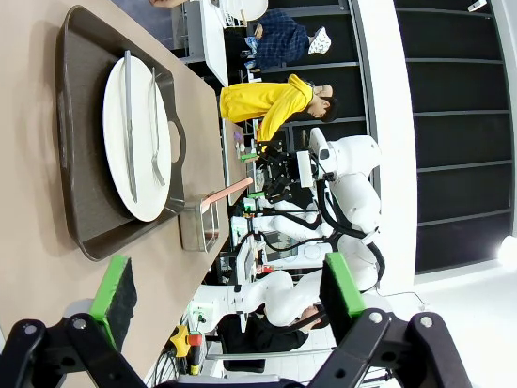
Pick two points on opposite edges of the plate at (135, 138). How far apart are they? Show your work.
Real size ≈ 25.6 cm
Edges: (126, 51), (145, 221)
Size in the image = √((145 − 126)² + (221 − 51)²) = 171 px
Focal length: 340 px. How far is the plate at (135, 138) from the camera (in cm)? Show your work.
Depth = focal length × real size / size in the image = 340 × 25.6 / 171 = 50.9 cm
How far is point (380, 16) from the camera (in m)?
4.177
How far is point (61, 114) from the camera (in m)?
0.316
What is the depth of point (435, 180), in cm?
414.6
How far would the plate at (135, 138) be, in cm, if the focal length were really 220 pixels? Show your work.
Depth = focal length × real size / size in the image = 220 × 25.6 / 171 = 32.9 cm
